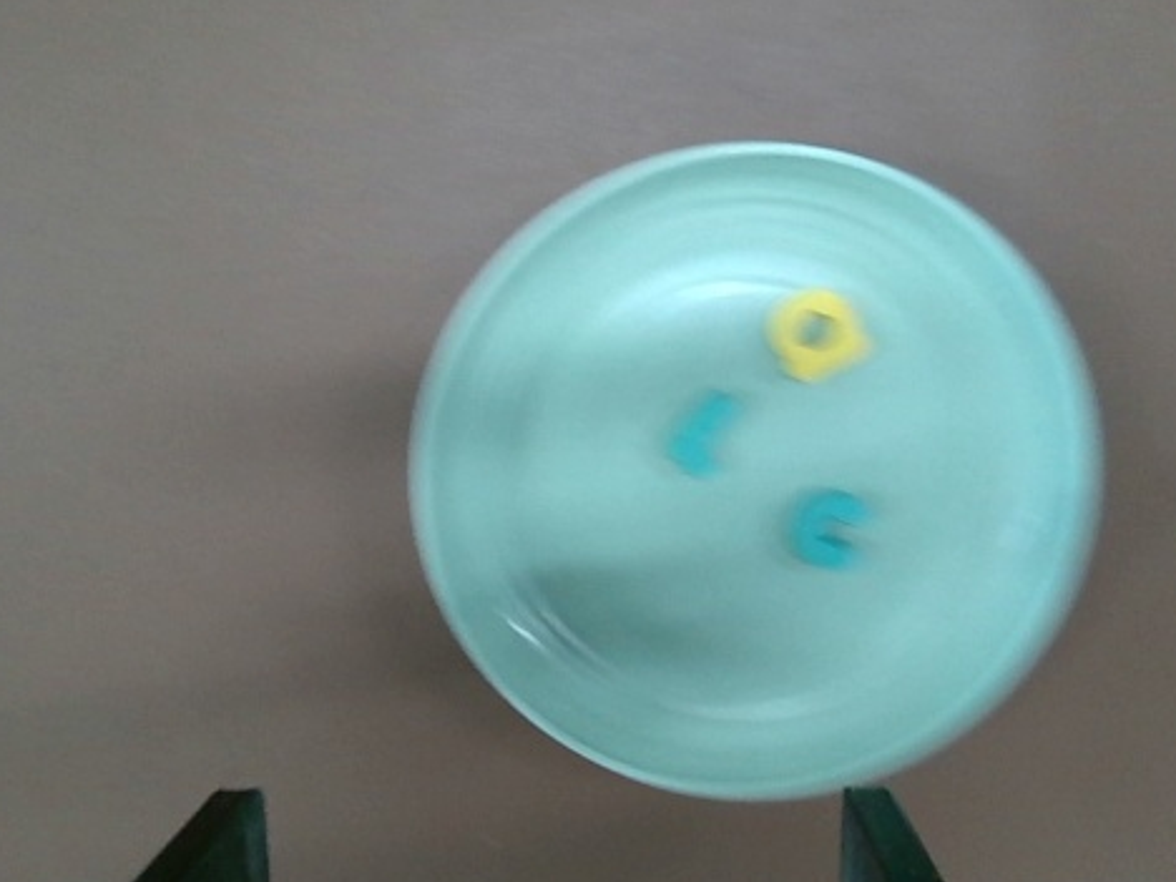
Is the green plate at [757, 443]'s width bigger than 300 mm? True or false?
false
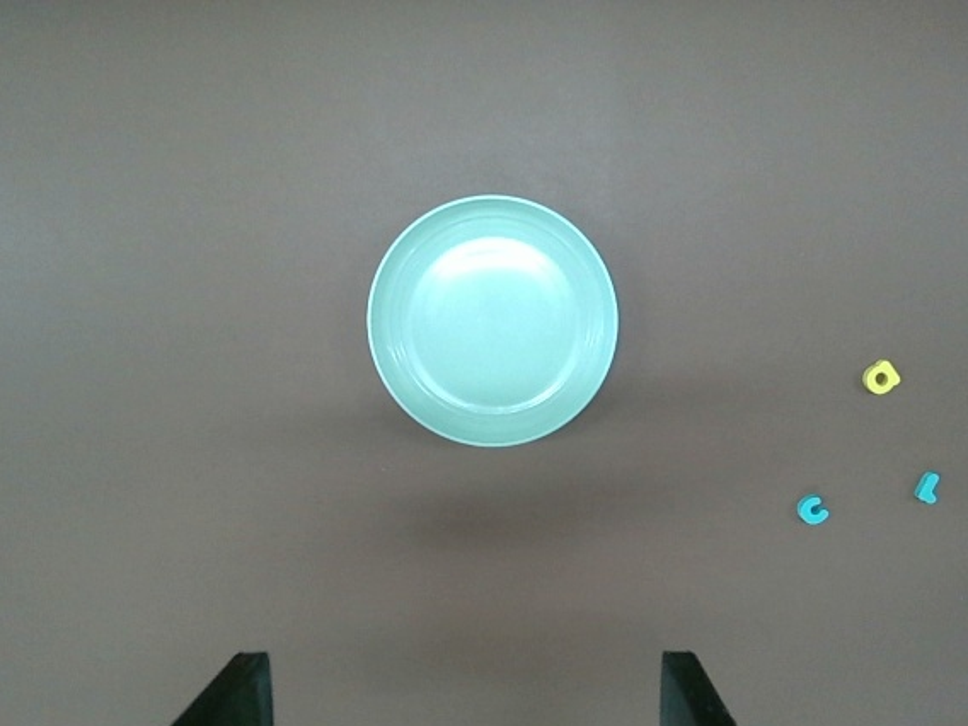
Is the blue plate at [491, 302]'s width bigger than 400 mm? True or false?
false
